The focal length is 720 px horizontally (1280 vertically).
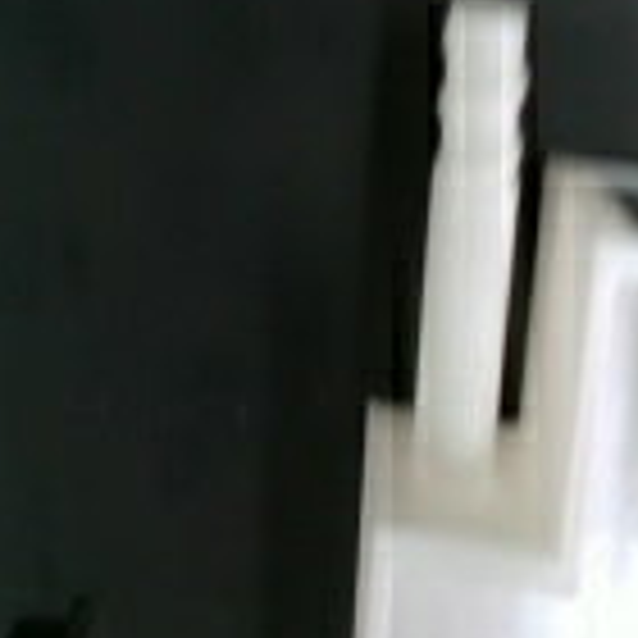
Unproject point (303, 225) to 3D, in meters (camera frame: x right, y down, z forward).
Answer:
(-0.003, -0.010, 0.140)

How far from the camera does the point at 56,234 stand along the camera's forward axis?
14.2 cm

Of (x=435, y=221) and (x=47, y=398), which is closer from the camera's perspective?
(x=435, y=221)

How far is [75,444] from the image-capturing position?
149 mm

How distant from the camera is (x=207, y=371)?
14.6cm

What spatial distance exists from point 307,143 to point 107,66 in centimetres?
3.8

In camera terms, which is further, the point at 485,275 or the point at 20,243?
the point at 20,243

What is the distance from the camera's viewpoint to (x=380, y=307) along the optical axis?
142 mm

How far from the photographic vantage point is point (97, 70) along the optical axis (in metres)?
0.14

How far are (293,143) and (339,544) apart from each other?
49 mm

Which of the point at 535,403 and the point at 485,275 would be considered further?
the point at 535,403

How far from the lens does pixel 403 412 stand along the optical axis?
0.14m

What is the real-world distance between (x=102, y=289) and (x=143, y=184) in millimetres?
15

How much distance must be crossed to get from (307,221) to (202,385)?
29 millimetres

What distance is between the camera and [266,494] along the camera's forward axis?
0.15 metres

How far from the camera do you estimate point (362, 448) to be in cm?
14.8

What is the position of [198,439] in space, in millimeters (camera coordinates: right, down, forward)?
(-24, 14, 148)

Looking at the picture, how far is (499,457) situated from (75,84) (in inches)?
3.50

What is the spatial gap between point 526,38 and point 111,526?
0.326ft

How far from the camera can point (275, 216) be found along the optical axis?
13.9 centimetres

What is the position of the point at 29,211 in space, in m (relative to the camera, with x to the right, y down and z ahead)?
(-0.055, -0.012, 0.141)
